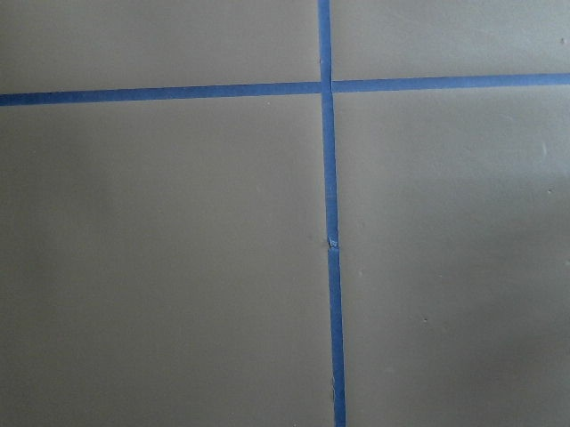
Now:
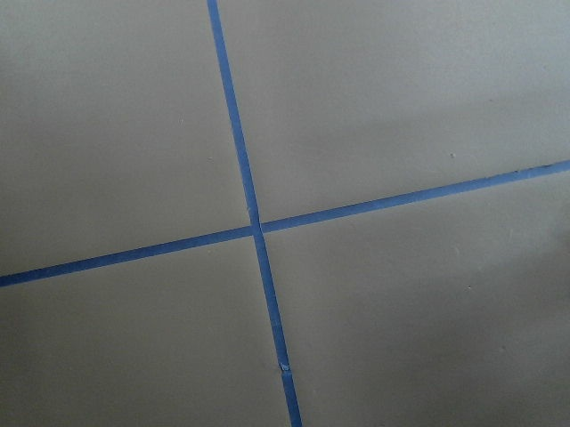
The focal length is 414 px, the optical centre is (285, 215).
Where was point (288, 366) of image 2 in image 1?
[336, 243]
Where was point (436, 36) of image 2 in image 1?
out of view
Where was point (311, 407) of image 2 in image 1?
[353, 289]
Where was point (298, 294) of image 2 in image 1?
[361, 167]
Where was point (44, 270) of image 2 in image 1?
[80, 94]
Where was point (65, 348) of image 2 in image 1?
[96, 183]
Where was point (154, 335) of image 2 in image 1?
[196, 186]
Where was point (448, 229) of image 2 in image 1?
[540, 123]
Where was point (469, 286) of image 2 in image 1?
[549, 191]
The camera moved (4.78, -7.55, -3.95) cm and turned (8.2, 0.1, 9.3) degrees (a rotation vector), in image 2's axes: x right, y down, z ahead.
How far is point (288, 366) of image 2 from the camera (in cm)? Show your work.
Same point in image 1: (336, 243)
Lens distortion: small
Without the rotation = (336, 243) rotated by (-8.2, -0.1, -9.3) degrees = (345, 294)
Disparity in y = 294 - 366 = -72 px
Pixels from centre = 294 - 215 = 79 px
Depth = (focal length * move down - pixels from centre * move ahead) / disparity = (414 * (-7.55) - 79 * (-3.95)) / (-72) = (-3125.7 - (-312.05)) / (-72) = -2813.65 / (-72) = 39.1 cm
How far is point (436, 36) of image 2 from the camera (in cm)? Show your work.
Same point in image 1: out of view, so can't triangulate
Depth by eye ~ 42.9 cm
